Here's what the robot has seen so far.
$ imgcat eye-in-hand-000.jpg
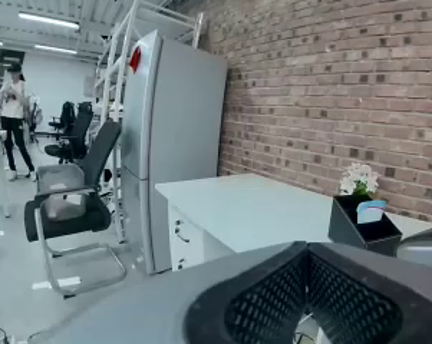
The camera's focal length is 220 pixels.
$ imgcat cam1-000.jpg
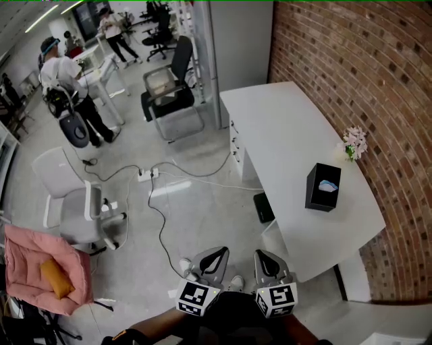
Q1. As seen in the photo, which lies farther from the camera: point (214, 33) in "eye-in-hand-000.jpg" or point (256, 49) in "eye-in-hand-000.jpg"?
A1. point (214, 33) in "eye-in-hand-000.jpg"

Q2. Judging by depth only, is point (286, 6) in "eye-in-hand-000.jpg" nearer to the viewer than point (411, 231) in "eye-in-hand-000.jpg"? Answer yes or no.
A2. no

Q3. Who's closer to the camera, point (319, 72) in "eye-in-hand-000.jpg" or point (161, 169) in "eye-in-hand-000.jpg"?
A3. point (319, 72) in "eye-in-hand-000.jpg"

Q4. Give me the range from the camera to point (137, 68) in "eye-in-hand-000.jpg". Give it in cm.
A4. 130 cm

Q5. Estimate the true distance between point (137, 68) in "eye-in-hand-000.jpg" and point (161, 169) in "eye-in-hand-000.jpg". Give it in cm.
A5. 64 cm

